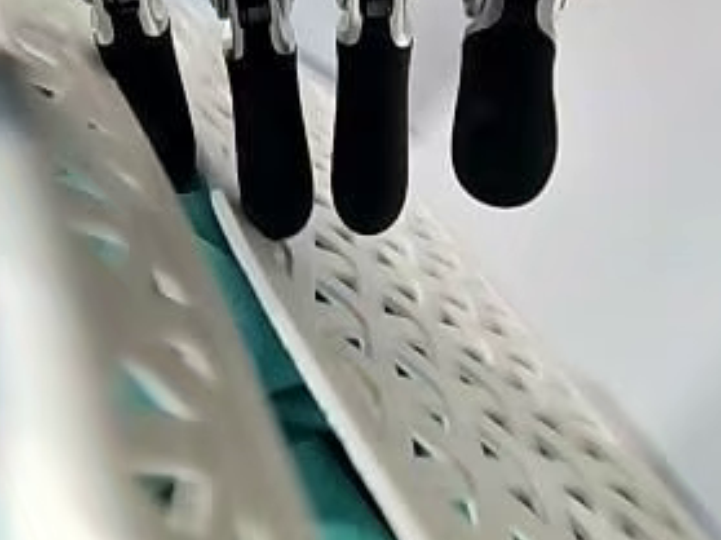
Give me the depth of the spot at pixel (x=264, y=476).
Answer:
7.2 cm
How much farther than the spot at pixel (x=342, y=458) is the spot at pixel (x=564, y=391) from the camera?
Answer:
7.0 cm
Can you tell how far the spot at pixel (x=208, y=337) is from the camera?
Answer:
7.9 cm
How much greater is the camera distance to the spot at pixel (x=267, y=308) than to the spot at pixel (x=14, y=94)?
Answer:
3.7 cm
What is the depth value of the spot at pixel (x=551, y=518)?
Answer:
12.7 cm
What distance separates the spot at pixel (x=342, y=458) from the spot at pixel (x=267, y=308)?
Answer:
2.4 cm
